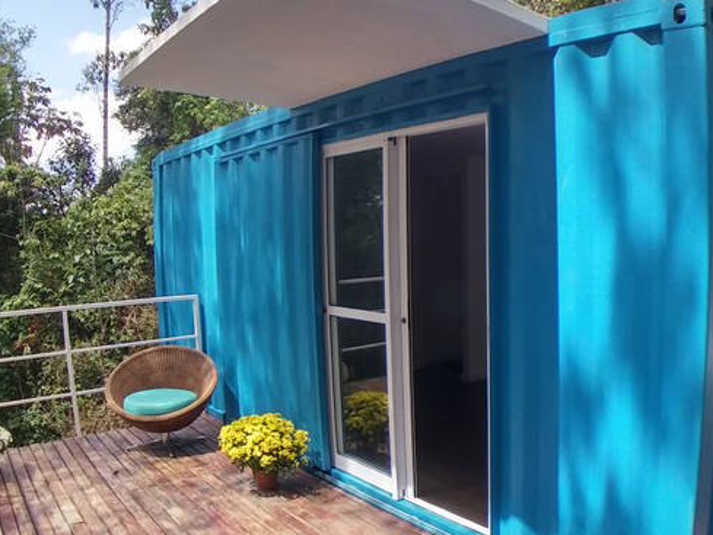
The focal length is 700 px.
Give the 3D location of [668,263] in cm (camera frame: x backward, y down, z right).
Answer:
(-231, -2, 111)

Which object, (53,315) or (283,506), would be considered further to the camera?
(53,315)

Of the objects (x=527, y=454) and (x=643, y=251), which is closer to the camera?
(x=643, y=251)

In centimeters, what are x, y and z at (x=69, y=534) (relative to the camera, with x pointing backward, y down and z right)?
(-383, 133, -136)

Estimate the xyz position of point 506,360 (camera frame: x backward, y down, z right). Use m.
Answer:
(-2.95, 0.41, 0.66)

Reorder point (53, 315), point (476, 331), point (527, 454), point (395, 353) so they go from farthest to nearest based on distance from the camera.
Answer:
1. point (53, 315)
2. point (476, 331)
3. point (395, 353)
4. point (527, 454)

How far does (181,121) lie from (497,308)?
15.2m

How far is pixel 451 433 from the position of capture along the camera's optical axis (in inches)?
193

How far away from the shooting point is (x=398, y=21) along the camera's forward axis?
9.08 ft

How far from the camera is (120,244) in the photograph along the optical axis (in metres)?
11.5

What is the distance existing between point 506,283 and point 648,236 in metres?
0.74

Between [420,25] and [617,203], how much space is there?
3.41 feet

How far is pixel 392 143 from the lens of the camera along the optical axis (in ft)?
11.7

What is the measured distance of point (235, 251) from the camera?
17.3 feet

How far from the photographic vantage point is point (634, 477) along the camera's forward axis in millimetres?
2414

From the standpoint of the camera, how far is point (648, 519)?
7.77 ft

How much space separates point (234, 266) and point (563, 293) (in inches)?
123

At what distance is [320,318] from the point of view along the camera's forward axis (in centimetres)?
417

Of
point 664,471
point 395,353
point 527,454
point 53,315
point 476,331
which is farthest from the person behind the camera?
point 53,315

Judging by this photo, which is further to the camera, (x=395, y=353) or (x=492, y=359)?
(x=395, y=353)

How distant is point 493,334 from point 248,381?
2.64m

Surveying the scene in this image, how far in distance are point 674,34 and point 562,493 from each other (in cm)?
180

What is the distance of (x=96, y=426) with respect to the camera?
9.79 m
